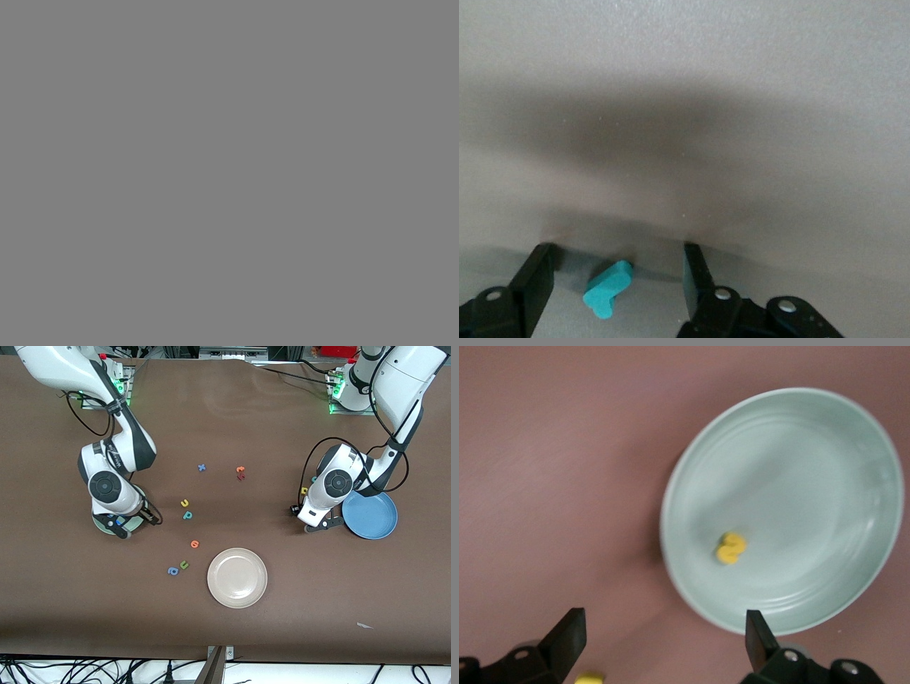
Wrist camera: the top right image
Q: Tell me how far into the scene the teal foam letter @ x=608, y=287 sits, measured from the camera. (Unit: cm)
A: Roughly 14.8 centimetres from the viewpoint.
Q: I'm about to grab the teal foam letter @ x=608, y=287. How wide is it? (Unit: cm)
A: Close to 1.4 centimetres.
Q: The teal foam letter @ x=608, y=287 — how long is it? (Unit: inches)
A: Estimated 1.1 inches.
